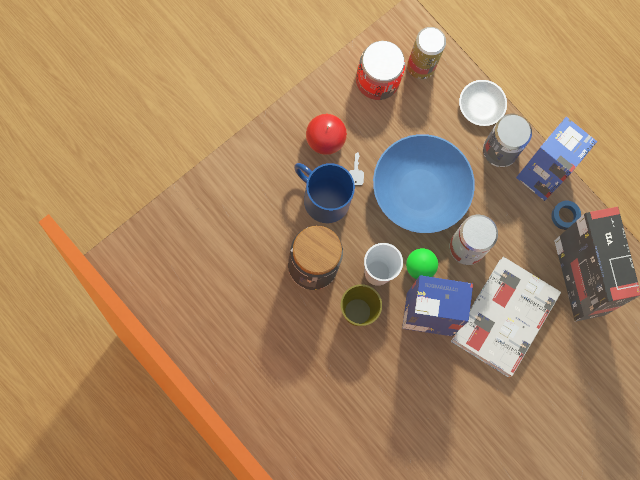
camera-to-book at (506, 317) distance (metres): 2.2
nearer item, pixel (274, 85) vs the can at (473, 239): can at (473, 239)
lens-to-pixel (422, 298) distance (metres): 2.1
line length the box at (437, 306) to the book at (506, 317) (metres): 0.2
